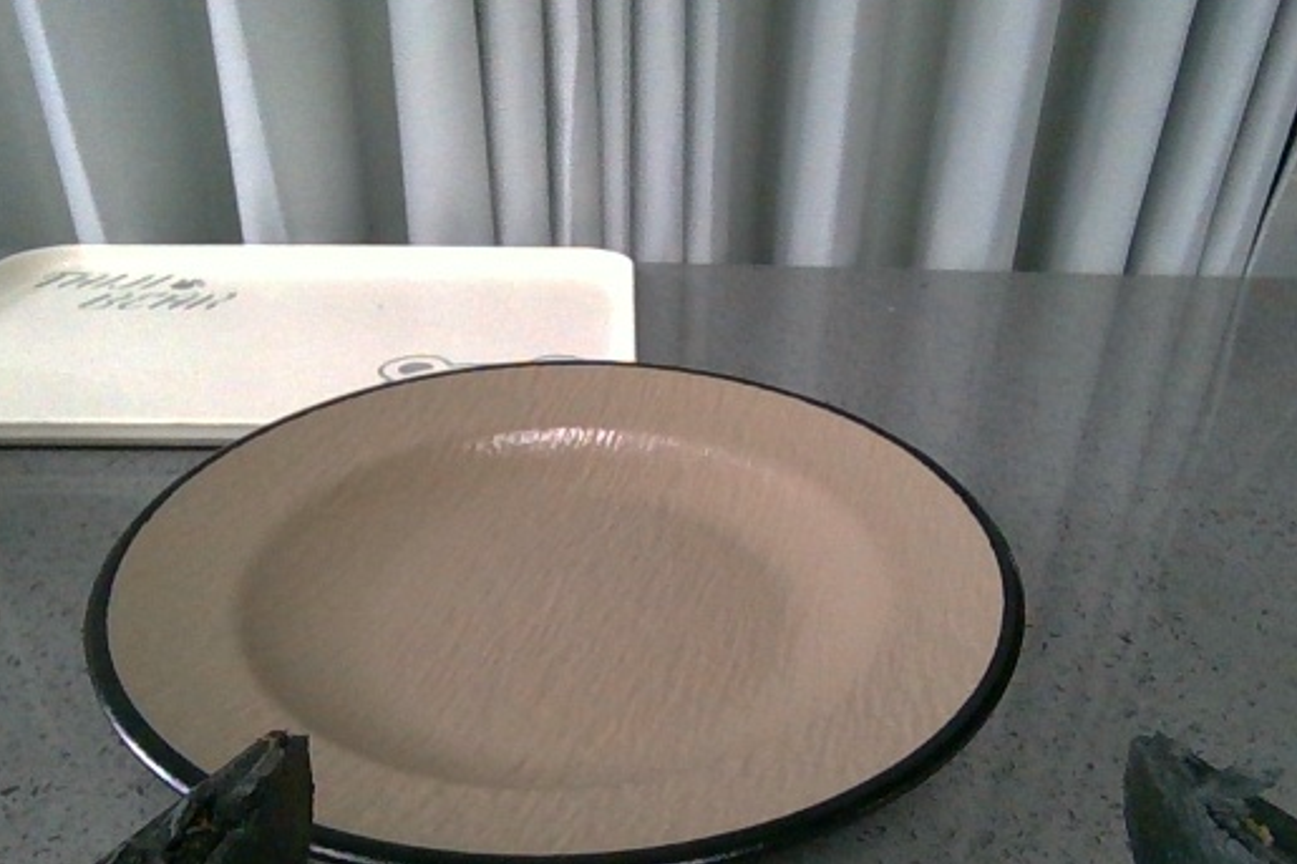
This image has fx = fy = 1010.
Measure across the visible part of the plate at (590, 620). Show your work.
Actual size ≈ 20.5 cm
Edge pixels: (86, 623), (1021, 623)
Size in the image = 1021 - 86 = 935 px
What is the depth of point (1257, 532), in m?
0.36
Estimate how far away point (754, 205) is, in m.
0.65
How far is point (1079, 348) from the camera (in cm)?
52.5
